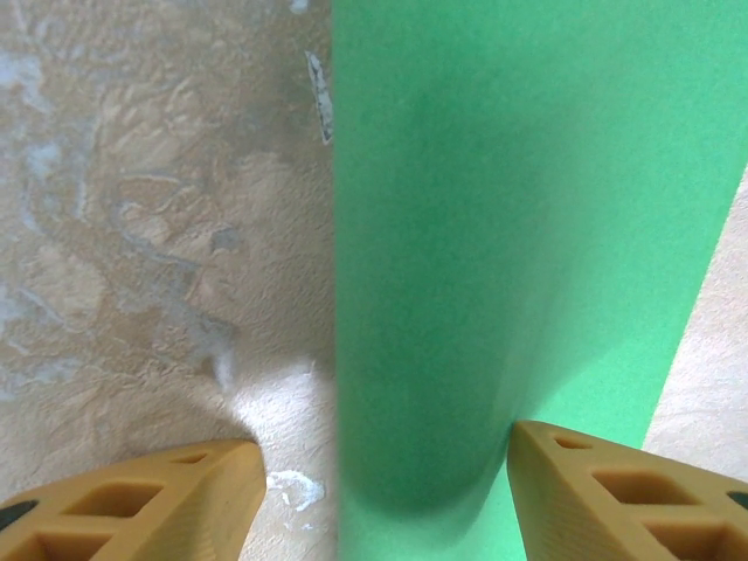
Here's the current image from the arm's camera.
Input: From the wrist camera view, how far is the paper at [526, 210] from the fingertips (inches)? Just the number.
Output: 2.2
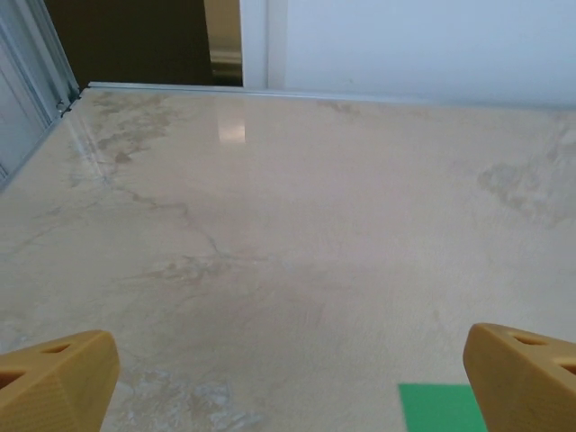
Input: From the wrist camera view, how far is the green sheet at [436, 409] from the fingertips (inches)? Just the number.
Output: 6.5
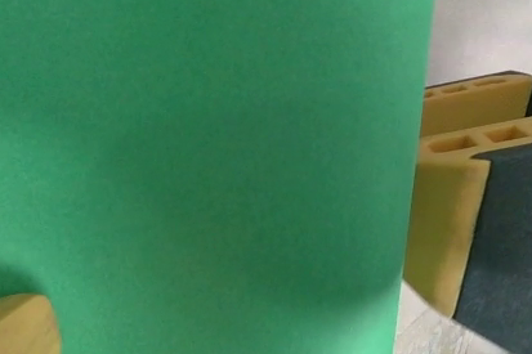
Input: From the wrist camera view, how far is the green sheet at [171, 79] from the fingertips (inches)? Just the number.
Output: 2.0
